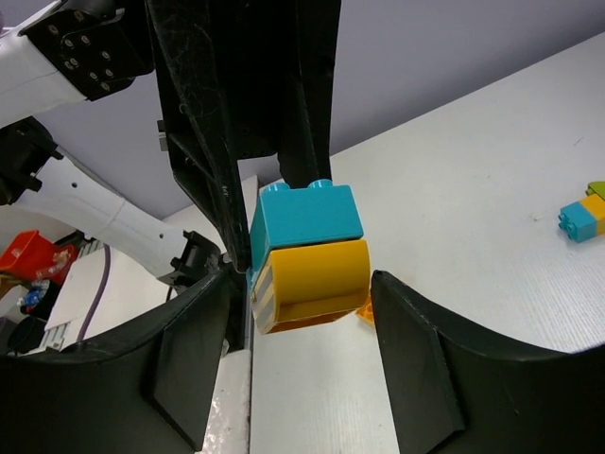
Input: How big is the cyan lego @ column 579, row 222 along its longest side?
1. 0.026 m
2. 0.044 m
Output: 2. 0.044 m
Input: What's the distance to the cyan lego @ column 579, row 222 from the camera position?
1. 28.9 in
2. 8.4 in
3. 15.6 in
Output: 3. 15.6 in
